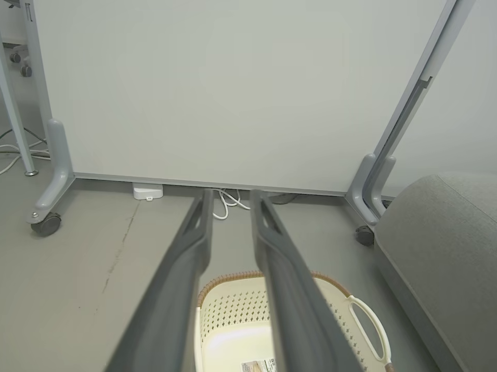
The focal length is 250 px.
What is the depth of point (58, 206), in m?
0.731
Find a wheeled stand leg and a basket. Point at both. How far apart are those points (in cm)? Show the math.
Wheeled stand leg: at (43, 219), depth ≈ 61.6 cm
Basket: at (233, 326), depth ≈ 50.7 cm
Difference across the image ≈ 51.3 cm
Depth difference = 61.6 − 50.7 = 10.9 cm
Total distance = √(difference across the image² + depth difference²) = √(51.3² + 10.9²) = 52.4 cm
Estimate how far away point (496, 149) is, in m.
0.865
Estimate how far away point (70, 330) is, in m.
0.471
